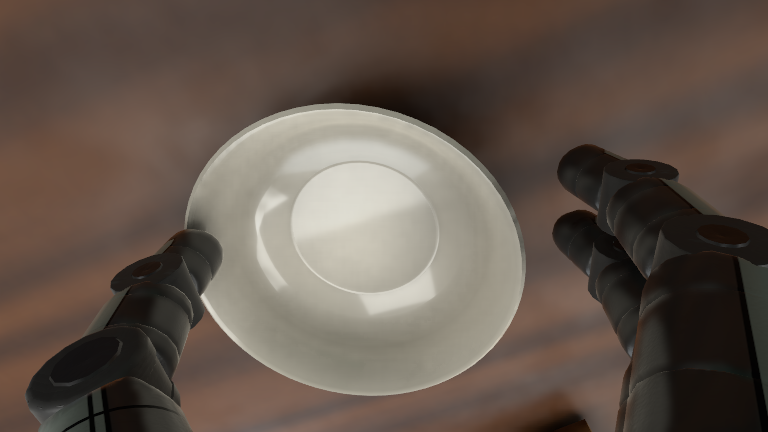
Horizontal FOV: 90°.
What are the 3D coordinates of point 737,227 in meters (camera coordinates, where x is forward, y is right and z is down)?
(0.069, 0.063, 0.002)

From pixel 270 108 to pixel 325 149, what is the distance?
29 mm

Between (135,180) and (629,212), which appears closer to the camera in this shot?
(629,212)

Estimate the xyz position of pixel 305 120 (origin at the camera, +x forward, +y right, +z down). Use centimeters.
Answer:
(11.8, -2.4, -2.9)

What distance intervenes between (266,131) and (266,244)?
2.52 inches

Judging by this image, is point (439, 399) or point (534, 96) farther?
point (439, 399)

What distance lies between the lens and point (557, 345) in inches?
8.44

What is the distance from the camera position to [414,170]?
0.485 ft

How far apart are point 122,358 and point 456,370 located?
4.48 inches

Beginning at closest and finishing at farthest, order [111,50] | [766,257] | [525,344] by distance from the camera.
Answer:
[766,257] → [111,50] → [525,344]

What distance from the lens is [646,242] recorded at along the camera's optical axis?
7.7 centimetres

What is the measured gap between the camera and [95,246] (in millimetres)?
176

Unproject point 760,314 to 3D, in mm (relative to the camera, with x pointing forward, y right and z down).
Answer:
(51, 50, 13)

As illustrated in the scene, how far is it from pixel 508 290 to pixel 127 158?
160 mm

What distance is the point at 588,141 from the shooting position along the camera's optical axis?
0.161 metres

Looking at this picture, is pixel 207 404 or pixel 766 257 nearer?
pixel 766 257

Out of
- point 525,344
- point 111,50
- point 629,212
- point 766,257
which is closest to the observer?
point 766,257

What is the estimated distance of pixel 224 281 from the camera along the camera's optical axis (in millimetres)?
153

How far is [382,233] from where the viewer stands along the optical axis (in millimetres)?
164

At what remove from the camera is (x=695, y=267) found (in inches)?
2.39

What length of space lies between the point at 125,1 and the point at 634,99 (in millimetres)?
194

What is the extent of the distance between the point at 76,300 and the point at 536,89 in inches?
9.25

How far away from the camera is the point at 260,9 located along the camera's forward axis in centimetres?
13.6
